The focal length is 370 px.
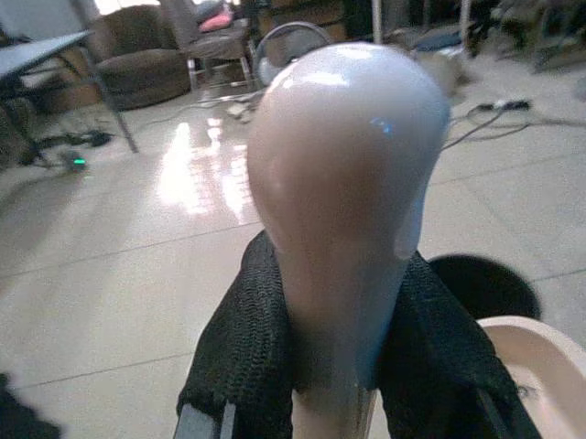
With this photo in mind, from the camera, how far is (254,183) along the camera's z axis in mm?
61

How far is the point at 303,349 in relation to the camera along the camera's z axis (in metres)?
0.067

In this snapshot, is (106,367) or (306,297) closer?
(306,297)

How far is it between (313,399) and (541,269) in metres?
1.086

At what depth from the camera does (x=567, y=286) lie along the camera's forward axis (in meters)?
0.912

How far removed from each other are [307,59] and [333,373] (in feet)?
0.191

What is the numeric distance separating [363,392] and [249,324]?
3.2 centimetres

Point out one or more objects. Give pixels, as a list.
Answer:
- glossy tiled floor (111, 275)
- pale broom handle (343, 230)

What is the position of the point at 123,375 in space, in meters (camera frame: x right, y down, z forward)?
(-0.436, 0.389, 0.941)

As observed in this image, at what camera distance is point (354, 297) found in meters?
0.058

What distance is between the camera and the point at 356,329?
0.202 ft

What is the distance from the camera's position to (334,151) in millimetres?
61

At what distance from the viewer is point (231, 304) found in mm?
67

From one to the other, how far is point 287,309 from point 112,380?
3.475 feet

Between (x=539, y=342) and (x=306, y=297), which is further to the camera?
(x=539, y=342)

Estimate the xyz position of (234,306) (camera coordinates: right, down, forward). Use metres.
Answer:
(-0.011, 0.015, 0.065)

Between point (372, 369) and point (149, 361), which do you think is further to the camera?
point (149, 361)

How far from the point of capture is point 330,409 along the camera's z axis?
7.9 cm
